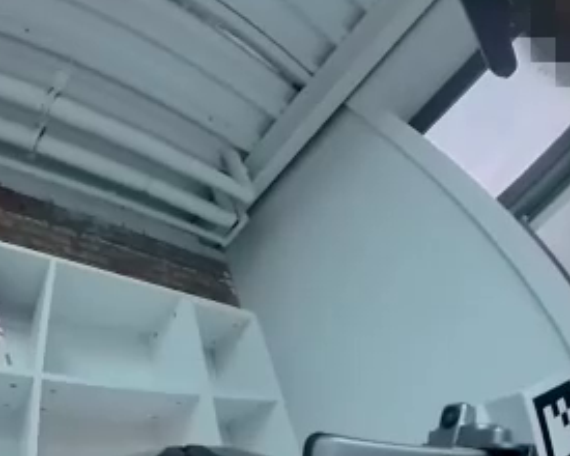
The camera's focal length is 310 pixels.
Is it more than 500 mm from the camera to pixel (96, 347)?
Yes.
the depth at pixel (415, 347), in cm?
101.3 cm, roughly.
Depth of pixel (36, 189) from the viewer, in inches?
41.9 in, roughly.
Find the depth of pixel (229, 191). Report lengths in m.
1.432 m, roughly.
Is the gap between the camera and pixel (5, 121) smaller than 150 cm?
Yes.
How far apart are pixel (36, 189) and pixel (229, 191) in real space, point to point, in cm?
Straight line: 86.1 cm.
